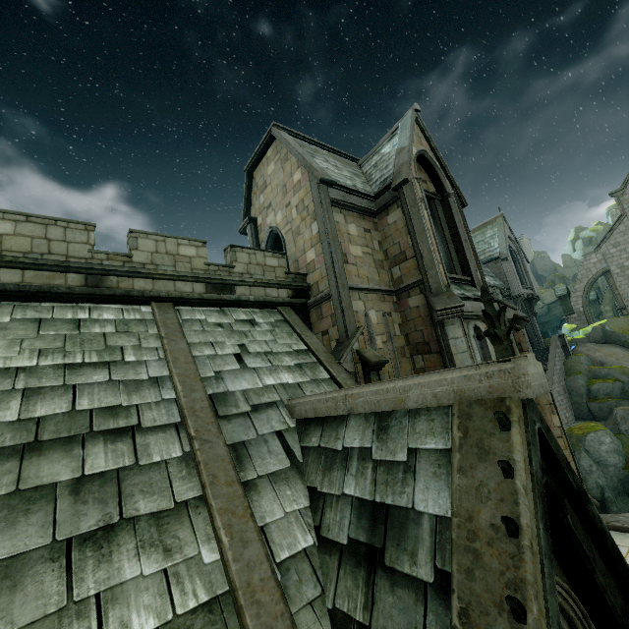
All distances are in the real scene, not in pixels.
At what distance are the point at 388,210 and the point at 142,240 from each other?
358 inches

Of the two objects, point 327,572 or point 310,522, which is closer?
point 327,572

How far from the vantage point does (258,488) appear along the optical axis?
540 cm

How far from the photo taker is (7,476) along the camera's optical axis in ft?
14.3

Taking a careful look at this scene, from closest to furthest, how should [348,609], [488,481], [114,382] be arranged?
[488,481] < [348,609] < [114,382]

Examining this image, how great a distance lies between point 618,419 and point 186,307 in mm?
27521

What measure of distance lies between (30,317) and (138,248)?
3.13m

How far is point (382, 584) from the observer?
381cm

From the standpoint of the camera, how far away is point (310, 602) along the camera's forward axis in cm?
427

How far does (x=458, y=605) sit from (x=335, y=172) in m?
13.4

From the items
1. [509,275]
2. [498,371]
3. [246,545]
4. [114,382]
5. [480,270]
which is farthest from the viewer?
[509,275]

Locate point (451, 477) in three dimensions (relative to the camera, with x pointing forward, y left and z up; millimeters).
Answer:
(3613, -1575, -1869)

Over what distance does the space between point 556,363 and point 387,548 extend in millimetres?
30365

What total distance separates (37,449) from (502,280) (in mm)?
36358

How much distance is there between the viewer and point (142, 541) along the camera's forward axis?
4.23 m

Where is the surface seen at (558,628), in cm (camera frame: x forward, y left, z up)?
(262, -203, -261)

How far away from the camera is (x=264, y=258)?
1162cm

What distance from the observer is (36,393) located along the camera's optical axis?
5.55 m

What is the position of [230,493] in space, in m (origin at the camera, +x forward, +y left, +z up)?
(5.02, 1.34, -2.86)

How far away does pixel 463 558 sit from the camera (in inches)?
123

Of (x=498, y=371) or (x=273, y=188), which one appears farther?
(x=273, y=188)

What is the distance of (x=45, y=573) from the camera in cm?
366

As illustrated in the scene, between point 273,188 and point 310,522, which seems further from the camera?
point 273,188
